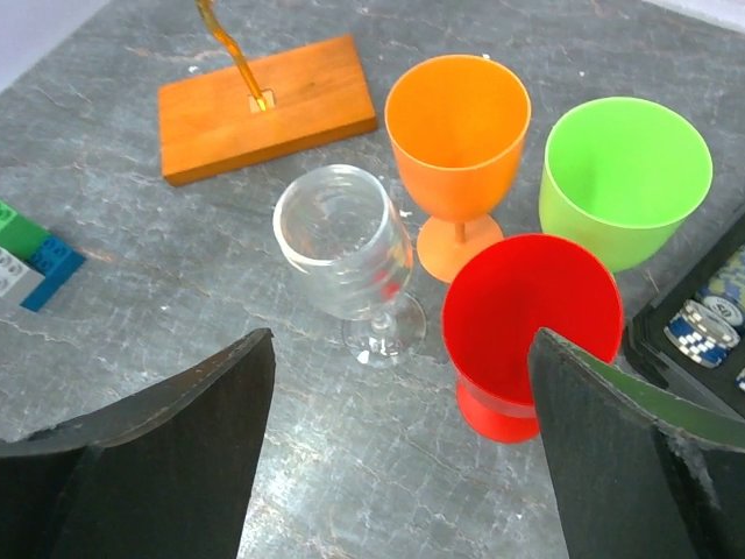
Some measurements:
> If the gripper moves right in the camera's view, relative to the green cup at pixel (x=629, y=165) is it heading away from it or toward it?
Toward it.
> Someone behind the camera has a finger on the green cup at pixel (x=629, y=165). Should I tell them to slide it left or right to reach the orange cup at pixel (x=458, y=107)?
Left.
